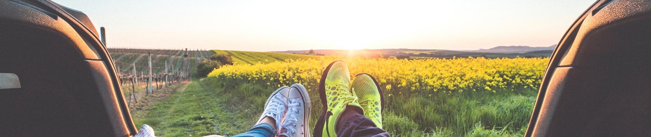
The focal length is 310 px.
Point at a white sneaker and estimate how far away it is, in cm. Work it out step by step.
Location: (276, 106)
Edge pixels: (256, 124), (285, 86)
Size in the image = √((285 - 256)² + (124 - 86)²) = 48 px
Actual size ≈ 17.5 cm
Depth = focal length × actual size / size in the image = 310 × 17.5 / 48 = 113.0 cm
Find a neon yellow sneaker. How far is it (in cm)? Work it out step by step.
Location: (369, 96)
Edge pixels: (359, 73), (381, 128)
Size in the image = √((381 - 359)² + (128 - 73)²) = 59 px
Actual size ≈ 23.8 cm
Depth = focal length × actual size / size in the image = 310 × 23.8 / 59 = 125.1 cm
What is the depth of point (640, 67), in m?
0.63
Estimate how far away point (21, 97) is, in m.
0.74
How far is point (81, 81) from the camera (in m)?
0.75
